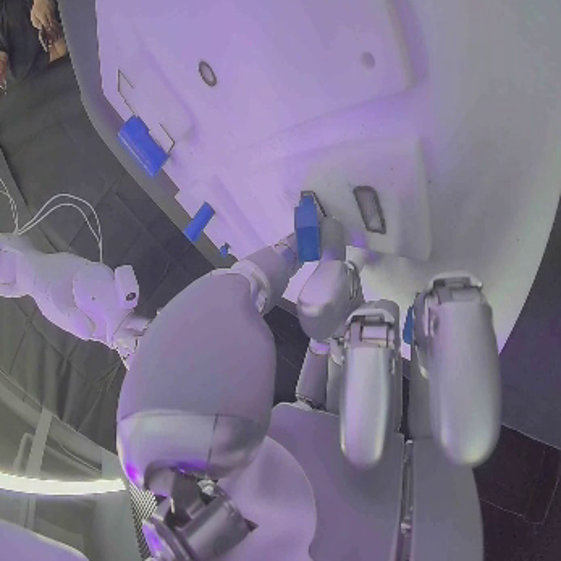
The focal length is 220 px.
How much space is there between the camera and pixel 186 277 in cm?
108.9

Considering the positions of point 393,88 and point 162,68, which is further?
point 162,68

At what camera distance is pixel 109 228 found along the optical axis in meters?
0.787

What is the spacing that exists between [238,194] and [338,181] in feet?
0.391

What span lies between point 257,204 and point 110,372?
1201 mm

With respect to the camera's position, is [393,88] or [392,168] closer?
[393,88]

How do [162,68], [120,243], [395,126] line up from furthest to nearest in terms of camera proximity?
[120,243], [162,68], [395,126]

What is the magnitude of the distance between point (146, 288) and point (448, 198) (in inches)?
44.24

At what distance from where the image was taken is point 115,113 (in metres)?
0.261

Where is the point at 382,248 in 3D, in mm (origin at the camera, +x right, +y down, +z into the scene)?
(55, -14, 110)

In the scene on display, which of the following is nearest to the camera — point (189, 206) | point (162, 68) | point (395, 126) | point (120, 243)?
point (395, 126)

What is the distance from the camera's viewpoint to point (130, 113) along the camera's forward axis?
0.209 meters

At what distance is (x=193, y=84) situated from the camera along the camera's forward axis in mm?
109

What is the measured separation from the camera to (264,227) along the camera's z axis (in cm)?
20.6

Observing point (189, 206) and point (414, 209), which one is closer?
point (414, 209)

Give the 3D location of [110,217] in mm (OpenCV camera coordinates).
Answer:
(-740, -219, 785)

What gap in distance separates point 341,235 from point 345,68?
0.234ft

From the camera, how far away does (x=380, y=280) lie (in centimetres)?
14.8

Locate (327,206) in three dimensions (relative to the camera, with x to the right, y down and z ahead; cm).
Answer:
(2.6, -3.3, 11.7)

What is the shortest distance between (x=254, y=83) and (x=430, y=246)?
103 millimetres

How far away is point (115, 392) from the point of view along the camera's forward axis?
931 millimetres

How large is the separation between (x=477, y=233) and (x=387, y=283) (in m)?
0.078

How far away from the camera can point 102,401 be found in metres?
0.884
